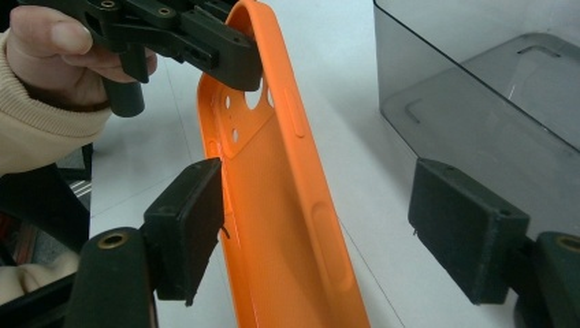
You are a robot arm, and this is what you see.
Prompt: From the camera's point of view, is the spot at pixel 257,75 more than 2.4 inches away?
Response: yes

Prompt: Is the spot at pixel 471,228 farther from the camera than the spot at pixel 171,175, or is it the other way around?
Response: Farther: the spot at pixel 171,175

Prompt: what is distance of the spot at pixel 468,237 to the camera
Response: The camera is 2.9 inches from the spot at pixel 468,237.

